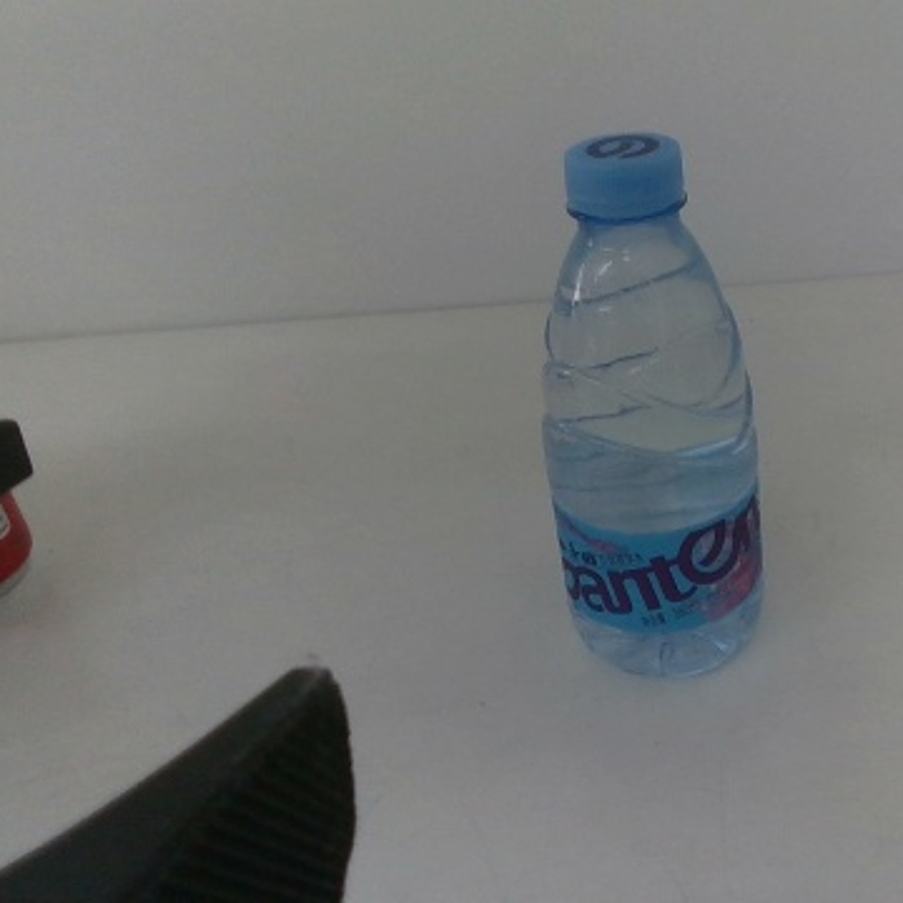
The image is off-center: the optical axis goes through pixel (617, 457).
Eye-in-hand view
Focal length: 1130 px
Query: With the camera at the origin and axes x right, y down, z forward, what are the coordinates of the bottle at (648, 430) in cm?
Result: (0.8, -0.8, 31.9)
